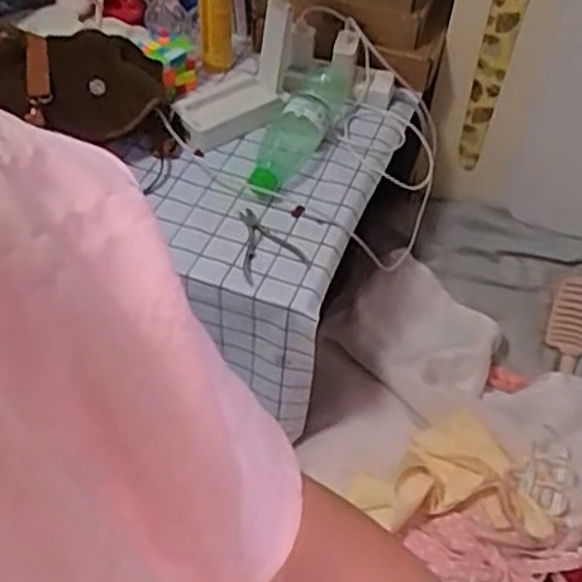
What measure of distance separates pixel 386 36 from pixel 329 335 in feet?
1.374

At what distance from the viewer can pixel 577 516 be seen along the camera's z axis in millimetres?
937

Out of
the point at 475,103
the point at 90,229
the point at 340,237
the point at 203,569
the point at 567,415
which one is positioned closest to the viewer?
the point at 90,229

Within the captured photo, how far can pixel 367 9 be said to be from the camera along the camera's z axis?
3.429 ft

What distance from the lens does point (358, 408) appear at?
1058 mm

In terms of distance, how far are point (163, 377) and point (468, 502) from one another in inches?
30.34

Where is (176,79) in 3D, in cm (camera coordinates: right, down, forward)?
(-15.0, -27.6, 102.6)

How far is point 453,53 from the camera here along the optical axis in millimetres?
1095

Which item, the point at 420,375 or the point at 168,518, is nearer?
the point at 168,518

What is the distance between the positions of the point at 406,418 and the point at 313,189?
313mm

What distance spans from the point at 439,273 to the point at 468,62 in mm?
301

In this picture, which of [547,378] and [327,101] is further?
[547,378]

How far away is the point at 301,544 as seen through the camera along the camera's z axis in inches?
15.01

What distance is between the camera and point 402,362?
3.442 feet

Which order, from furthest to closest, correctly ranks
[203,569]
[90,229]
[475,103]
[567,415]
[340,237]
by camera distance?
[475,103]
[567,415]
[340,237]
[203,569]
[90,229]

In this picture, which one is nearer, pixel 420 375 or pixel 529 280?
pixel 420 375

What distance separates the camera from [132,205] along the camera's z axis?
249 millimetres

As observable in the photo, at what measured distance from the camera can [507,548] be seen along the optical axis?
910mm

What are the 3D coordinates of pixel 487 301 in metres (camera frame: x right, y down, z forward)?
(0.281, 0.015, 1.143)

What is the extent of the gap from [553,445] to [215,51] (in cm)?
66.4

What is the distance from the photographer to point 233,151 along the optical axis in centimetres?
98.6

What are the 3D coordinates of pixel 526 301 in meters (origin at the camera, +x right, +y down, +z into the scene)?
(0.334, 0.015, 1.131)

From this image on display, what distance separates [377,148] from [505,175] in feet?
2.149
